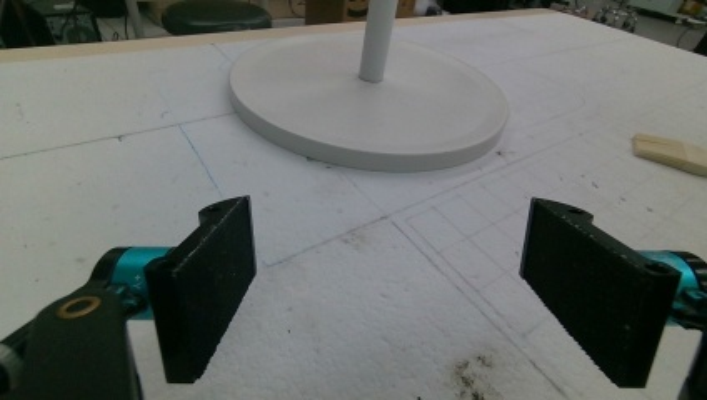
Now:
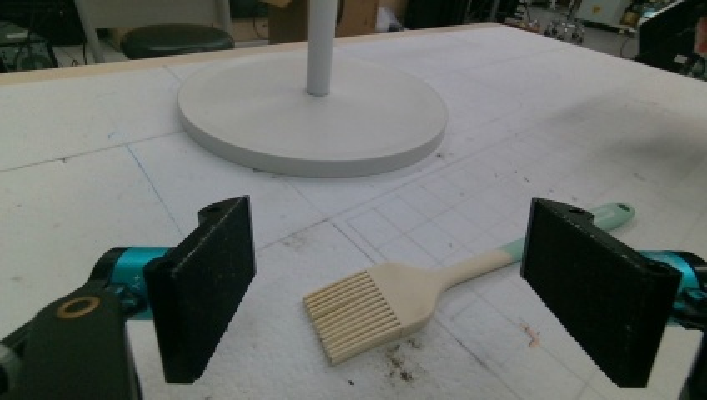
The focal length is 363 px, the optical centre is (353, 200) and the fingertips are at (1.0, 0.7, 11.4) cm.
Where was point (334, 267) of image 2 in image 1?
[396, 270]
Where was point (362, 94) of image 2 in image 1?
[417, 82]
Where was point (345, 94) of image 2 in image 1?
[400, 81]
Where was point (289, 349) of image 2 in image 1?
[353, 356]
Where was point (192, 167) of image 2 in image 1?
[245, 152]
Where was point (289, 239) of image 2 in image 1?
[347, 236]
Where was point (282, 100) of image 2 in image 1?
[334, 86]
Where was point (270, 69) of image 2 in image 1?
[321, 51]
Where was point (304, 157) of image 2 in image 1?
[361, 148]
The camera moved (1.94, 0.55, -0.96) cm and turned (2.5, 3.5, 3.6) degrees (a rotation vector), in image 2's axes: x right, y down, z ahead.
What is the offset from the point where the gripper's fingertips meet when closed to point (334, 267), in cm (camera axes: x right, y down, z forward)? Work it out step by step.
Same point in image 1: (396, 270)
Lens distortion: small
Corrected for the turn = (396, 270) rotated by (-2.5, -3.5, -3.6) degrees = (379, 284)
Disparity in x = 379 − 334 = 45 px
Pixels from centre = 379 − 353 = 26 px
Depth = (focal length × move right − pixels from centre × move ahead) / disparity = (363 × 1.94 − 26 × (-0.96)) / 45 = (704.22 − (-24.96)) / 45 = 729.18 / 45 = 16.2 cm
Right of the camera = (x − centre x) × depth / focal length = (334 − 353) × 16.2 / 363 = -0.8 cm
Down from the camera = (y − centre y) × depth / focal length = (267 − 200) × 16.2 / 363 = 3.0 cm
Offset = (right, down, depth) − fingertips = (-0.8, 3.0, 16.2) − (1.0, 0.7, 11.4) = (-1.8, 2.3, 4.8) cm
Would the fingertips close on that exact spot? no
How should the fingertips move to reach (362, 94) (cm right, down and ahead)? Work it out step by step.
Same point in image 1: (417, 82)
Lens distortion: small
Corrected for the turn = (417, 82) rotated by (-2.5, -3.5, -3.6) degrees = (387, 97)
Disparity in x = 387 − 362 = 25 px
Pixels from centre = 387 − 353 = 34 px
Depth = (focal length × move right − pixels from centre × move ahead) / disparity = (363 × 1.94 − 34 × (-0.96)) / 25 = (704.22 − (-32.64)) / 25 = 736.86 / 25 = 29.5 cm
Right of the camera = (x − centre x) × depth / focal length = (362 − 353) × 29.5 / 363 = 0.7 cm
Down from the camera = (y − centre y) × depth / focal length = (94 − 200) × 29.5 / 363 = -8.6 cm
Offset = (right, down, depth) − fingertips = (0.7, -8.6, 29.5) − (1.0, 0.7, 11.4) = (-0.3, -9.3, 18.1) cm
Would the fingertips close on that exact spot? no
